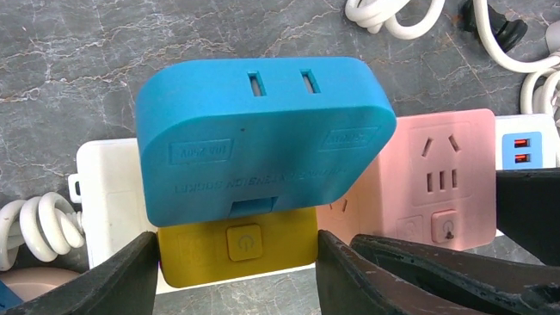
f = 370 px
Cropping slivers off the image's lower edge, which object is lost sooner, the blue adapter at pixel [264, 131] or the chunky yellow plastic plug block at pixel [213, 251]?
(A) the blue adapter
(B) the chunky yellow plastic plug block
(B) the chunky yellow plastic plug block
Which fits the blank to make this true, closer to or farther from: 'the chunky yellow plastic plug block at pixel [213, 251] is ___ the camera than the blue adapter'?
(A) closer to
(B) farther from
(B) farther from
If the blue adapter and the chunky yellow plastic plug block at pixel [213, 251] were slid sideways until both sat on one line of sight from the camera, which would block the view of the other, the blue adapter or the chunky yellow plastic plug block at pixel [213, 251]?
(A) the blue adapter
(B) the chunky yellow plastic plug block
(A) the blue adapter
